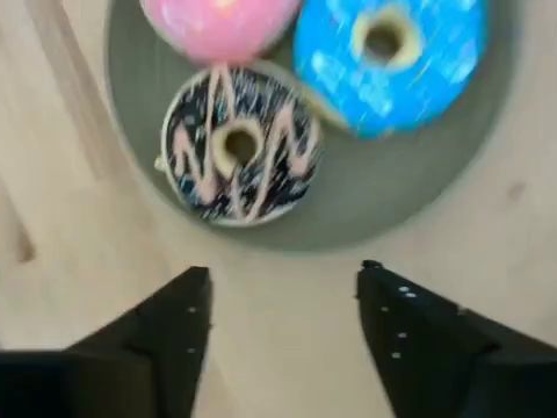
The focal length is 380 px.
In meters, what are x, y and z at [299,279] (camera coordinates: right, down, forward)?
(0.012, 0.042, 0.224)

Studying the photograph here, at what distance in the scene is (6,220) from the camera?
0.810 feet

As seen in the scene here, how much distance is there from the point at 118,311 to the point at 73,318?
0.038 metres

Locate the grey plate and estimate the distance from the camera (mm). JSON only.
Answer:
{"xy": [455, 163], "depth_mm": 188}

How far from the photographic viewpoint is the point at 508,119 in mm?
192

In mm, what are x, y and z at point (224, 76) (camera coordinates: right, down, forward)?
(-26, -63, 178)

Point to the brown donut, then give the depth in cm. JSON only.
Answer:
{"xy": [240, 146], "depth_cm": 18.5}

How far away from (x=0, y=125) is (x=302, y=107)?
0.202 m

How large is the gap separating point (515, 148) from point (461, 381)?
6.60 inches

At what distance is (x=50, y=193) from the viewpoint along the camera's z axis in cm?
23.8

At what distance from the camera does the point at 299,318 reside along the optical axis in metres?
0.230

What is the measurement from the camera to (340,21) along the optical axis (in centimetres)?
16.9

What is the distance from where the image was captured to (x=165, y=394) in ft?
0.208

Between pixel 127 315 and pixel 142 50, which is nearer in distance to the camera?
pixel 127 315

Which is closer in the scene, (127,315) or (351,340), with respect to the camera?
(127,315)

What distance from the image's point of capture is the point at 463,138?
0.610 ft

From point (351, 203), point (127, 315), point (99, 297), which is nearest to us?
point (127, 315)

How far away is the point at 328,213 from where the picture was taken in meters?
0.206

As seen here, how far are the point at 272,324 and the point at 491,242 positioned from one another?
0.131 m

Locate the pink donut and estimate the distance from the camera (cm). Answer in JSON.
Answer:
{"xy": [221, 23], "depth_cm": 17.2}
